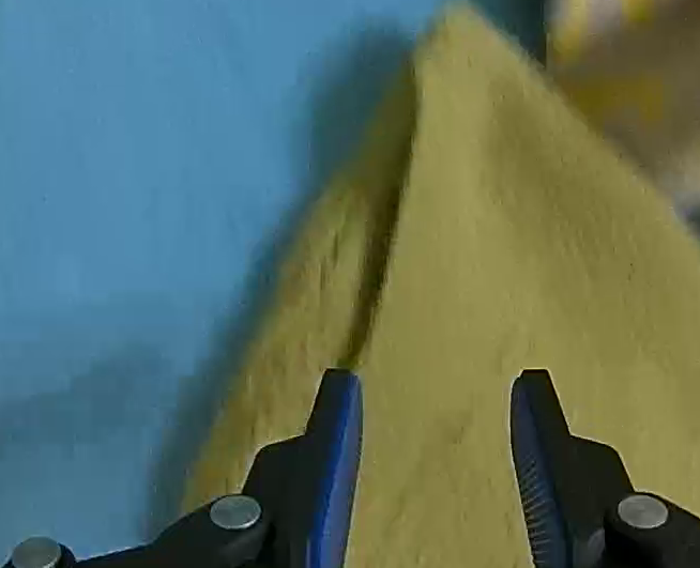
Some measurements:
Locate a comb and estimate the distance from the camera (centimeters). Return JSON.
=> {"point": null, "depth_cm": null}
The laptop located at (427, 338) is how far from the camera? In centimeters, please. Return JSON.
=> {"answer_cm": null}
